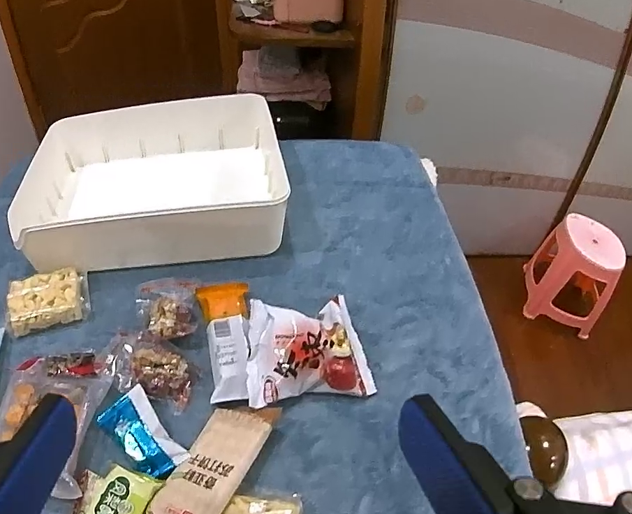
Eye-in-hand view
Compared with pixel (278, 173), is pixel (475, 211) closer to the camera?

no

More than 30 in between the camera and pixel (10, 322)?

no

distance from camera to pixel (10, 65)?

~49.4 in

